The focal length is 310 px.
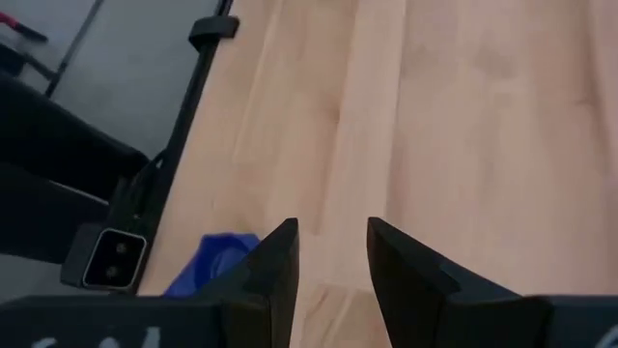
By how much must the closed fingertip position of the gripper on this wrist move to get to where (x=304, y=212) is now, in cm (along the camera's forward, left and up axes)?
(13.5, 1.2, -0.9)

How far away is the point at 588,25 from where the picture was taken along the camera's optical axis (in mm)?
231

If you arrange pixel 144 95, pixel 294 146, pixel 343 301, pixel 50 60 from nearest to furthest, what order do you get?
pixel 343 301 < pixel 294 146 < pixel 144 95 < pixel 50 60

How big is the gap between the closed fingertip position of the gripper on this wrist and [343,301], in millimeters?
125

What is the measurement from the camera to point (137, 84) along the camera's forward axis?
5.512ft

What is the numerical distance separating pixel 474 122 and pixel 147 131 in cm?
159.3

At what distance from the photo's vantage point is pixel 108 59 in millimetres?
1841

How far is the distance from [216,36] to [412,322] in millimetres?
347

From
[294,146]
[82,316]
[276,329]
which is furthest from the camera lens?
[294,146]

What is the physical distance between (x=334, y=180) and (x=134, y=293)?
195mm

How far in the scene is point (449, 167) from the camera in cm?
22.5

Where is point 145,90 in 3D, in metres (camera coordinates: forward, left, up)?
(1.643, 0.851, 0.455)

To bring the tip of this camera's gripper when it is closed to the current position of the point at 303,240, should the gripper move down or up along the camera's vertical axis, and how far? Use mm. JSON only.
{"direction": "down", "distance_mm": 30}

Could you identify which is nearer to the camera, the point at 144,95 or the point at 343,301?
the point at 343,301

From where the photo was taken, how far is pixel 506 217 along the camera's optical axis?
20.3 centimetres

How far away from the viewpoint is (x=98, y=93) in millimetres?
1752

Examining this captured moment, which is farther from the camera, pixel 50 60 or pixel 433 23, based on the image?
pixel 50 60

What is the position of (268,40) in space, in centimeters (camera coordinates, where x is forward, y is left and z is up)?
(32.0, 3.8, 14.0)

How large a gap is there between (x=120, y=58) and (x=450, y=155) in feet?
6.85

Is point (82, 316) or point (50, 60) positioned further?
point (50, 60)

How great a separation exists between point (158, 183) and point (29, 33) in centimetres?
273.8

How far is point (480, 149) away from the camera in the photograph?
0.732ft

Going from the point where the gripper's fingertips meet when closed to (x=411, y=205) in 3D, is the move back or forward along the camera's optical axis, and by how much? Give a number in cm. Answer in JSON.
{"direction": "forward", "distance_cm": 11.4}

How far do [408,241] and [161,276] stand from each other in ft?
0.78

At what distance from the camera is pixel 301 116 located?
0.28m

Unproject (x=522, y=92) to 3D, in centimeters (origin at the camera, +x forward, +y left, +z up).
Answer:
(22.8, -16.0, 6.2)

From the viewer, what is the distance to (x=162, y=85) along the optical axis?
161.9 cm
